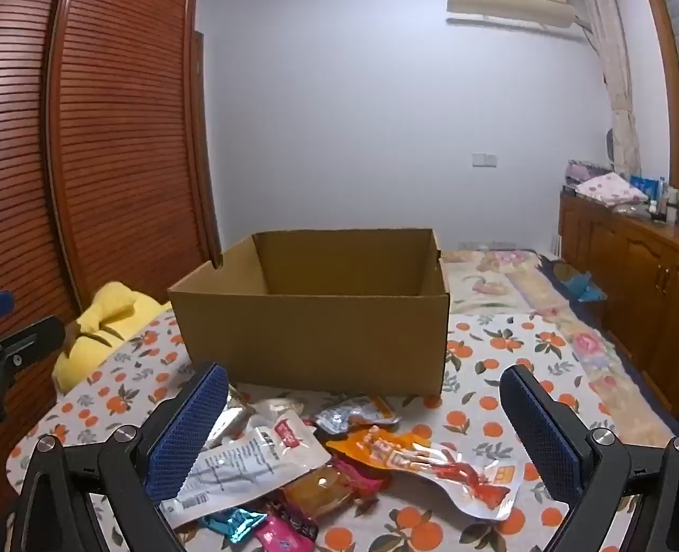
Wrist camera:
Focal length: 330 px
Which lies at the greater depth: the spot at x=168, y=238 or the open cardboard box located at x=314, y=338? The spot at x=168, y=238.
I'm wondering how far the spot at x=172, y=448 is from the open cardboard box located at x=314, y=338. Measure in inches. 9.8 inches.
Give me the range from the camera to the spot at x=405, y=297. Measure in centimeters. 27.9 centimeters.
